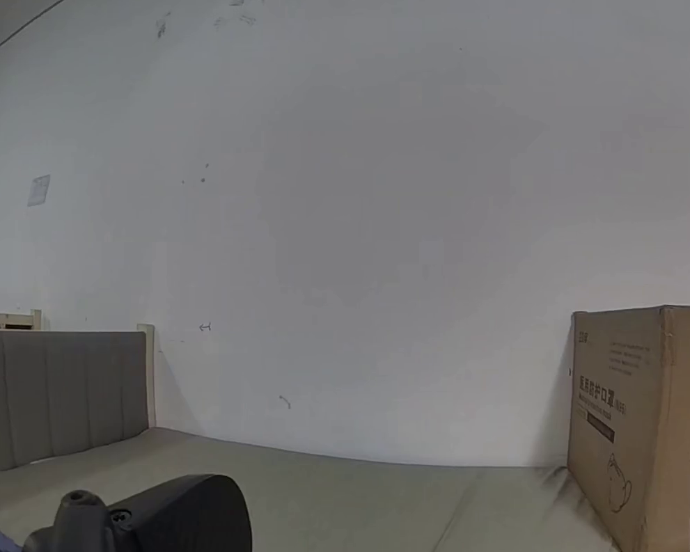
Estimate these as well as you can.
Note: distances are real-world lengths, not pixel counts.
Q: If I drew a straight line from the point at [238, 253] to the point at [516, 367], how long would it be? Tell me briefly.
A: Roughly 102 cm in a straight line.
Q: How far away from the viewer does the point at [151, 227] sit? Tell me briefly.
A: The point at [151, 227] sits about 156 cm away.
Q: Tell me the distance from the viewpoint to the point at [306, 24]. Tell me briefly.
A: Maybe 149 cm.
